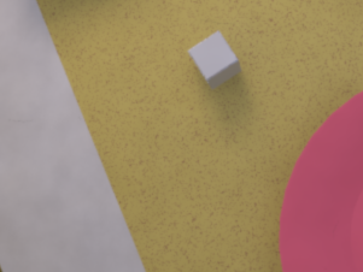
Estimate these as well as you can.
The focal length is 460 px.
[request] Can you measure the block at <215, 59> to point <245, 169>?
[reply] 8.6 centimetres
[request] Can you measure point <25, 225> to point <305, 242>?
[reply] 22.4 centimetres
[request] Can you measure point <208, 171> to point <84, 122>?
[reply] 11.0 centimetres
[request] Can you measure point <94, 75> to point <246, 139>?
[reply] 13.7 centimetres
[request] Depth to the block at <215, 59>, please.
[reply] 34.1 centimetres
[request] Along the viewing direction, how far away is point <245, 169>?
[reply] 35.2 centimetres
